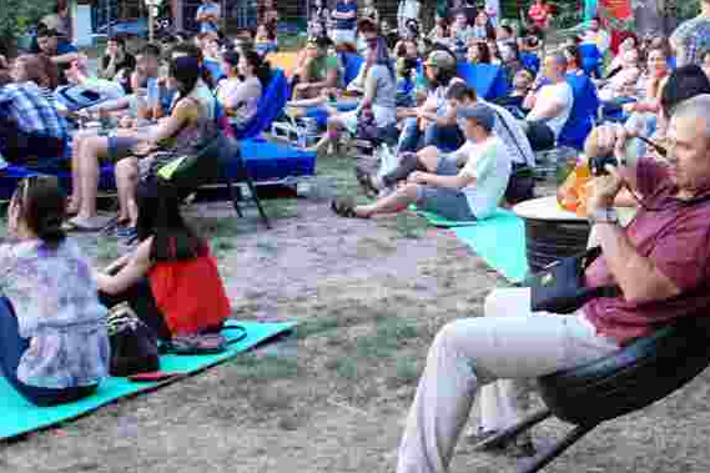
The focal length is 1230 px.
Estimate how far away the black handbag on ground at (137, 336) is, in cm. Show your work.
Endpoints: (125, 304), (125, 377)
True span ≈ 31.8 cm
Apparent span = 377 − 304 = 73 px
Depth = focal length × true span ÷ apparent span = 1230 × 31.8 ÷ 73 = 535.8 cm
